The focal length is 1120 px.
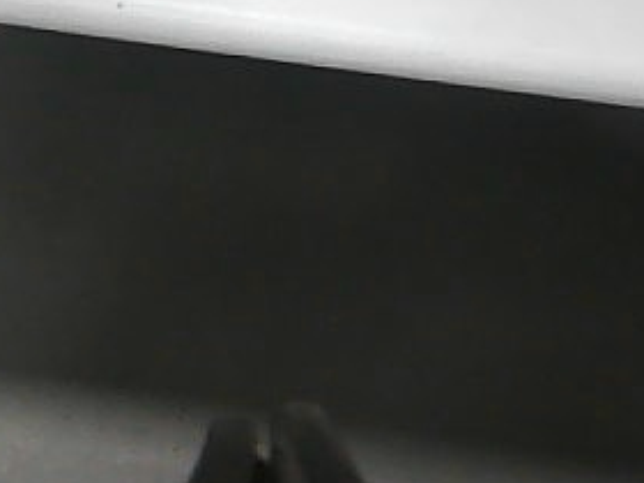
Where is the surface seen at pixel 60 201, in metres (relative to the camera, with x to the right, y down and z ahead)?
(-0.249, -0.038, 1.063)

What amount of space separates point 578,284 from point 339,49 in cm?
71.1

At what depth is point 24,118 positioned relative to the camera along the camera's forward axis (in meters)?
1.082

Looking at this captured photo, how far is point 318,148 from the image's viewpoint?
3.541ft

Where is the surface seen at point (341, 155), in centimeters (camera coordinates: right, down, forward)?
(1.9, -8.3, 107.8)

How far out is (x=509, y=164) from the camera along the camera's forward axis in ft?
3.532

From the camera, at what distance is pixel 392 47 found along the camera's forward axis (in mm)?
379

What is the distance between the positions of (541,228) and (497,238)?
0.042 metres

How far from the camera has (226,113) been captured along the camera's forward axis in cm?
108.7

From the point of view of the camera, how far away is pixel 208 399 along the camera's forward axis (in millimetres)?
1018

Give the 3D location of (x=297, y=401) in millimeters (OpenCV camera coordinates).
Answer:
(-22, 144, 1018)

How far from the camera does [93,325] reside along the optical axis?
1.034 meters

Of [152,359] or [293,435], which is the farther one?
[152,359]

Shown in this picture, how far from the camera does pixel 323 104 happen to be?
3.576ft

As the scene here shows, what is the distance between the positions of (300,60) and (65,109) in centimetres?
74.1

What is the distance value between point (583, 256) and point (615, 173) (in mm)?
88

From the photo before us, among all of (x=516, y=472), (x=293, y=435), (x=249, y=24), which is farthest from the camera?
(x=516, y=472)

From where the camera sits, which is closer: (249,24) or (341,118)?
(249,24)

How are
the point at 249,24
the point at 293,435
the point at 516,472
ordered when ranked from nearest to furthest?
the point at 293,435 → the point at 249,24 → the point at 516,472

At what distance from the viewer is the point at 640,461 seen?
39.56 inches

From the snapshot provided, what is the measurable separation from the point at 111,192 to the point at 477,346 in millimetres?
371

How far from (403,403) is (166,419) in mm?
213

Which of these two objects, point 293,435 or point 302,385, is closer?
point 293,435
